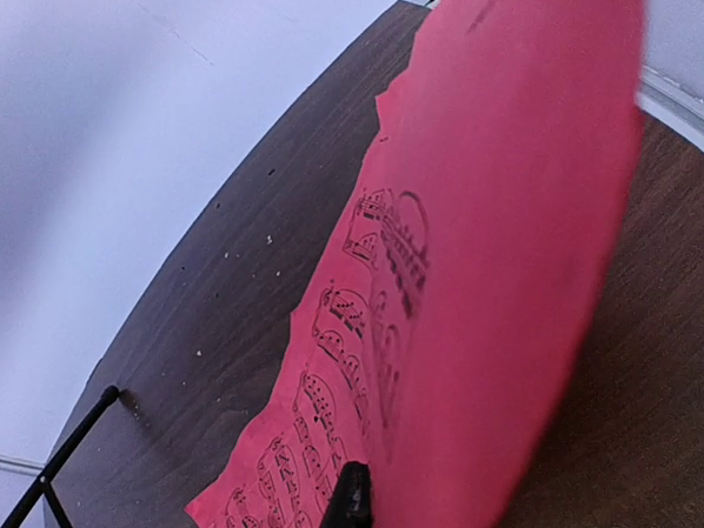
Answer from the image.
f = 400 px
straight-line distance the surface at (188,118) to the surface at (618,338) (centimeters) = 37.0
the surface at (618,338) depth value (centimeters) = 12.6
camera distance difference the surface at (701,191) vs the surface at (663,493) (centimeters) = 2.4
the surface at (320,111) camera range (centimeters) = 32.1
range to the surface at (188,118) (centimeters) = 33.9
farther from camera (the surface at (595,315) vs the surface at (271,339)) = surface at (271,339)
